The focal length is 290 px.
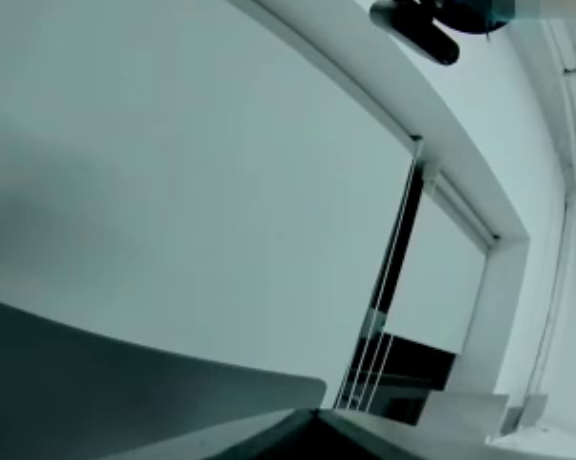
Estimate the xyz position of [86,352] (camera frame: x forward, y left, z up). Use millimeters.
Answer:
(279, 236, -136)

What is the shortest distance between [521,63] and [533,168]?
2.085 ft

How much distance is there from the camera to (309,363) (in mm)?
659

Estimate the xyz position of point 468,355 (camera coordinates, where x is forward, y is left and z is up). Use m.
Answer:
(1.126, -0.852, -0.583)

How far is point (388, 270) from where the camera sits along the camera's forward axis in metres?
0.829

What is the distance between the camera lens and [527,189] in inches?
44.37

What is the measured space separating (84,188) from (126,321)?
24.4 centimetres

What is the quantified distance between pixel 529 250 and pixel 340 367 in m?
1.143

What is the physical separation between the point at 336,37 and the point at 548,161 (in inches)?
68.22

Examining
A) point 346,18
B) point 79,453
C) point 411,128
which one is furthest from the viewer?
point 411,128

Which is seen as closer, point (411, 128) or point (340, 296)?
point (340, 296)

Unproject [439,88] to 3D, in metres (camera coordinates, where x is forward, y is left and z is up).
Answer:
(0.706, -0.413, 0.402)

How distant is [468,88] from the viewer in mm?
809

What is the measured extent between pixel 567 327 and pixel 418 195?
205.4cm

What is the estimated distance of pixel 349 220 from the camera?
0.728 meters

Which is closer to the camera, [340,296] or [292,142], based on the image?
[292,142]

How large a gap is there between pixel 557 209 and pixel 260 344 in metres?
2.313

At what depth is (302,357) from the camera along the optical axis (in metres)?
0.649

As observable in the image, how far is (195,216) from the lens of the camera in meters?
0.536

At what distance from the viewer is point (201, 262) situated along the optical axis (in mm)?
538

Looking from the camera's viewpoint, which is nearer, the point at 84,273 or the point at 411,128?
the point at 84,273

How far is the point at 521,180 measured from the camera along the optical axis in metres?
1.079

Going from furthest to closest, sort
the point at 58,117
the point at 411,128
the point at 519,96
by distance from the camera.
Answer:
1. the point at 519,96
2. the point at 411,128
3. the point at 58,117
